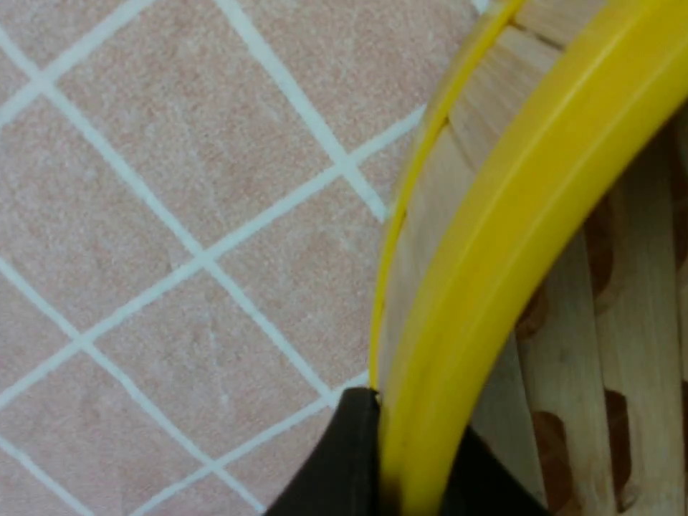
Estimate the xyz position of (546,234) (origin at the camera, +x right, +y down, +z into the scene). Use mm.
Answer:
(20, -2, 64)

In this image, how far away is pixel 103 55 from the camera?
129mm

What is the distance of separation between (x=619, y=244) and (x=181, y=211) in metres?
0.090

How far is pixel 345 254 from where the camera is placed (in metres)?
0.142

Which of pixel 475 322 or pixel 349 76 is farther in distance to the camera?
pixel 349 76

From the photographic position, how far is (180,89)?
0.130 meters

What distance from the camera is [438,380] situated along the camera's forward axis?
72mm

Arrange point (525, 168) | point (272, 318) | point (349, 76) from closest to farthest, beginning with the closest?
point (525, 168) < point (349, 76) < point (272, 318)

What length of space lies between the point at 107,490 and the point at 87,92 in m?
0.101

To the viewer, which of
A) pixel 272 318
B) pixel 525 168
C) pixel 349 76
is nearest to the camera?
pixel 525 168

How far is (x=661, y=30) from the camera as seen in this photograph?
5.8 centimetres

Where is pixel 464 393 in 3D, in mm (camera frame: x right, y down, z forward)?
(14, 15, 73)

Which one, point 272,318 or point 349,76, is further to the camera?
point 272,318

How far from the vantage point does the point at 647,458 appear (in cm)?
14.4

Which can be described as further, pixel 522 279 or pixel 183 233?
pixel 183 233

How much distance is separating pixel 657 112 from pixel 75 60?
4.34 inches

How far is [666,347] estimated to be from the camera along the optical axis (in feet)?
0.436

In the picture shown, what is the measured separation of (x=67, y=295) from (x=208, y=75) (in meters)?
0.060

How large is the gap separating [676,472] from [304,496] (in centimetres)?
10.6

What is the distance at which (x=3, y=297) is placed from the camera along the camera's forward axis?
0.496 ft

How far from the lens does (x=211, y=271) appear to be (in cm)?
14.6

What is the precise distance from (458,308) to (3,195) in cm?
11.2

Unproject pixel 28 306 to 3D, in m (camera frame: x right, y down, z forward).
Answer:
(-0.072, 0.011, 0.152)
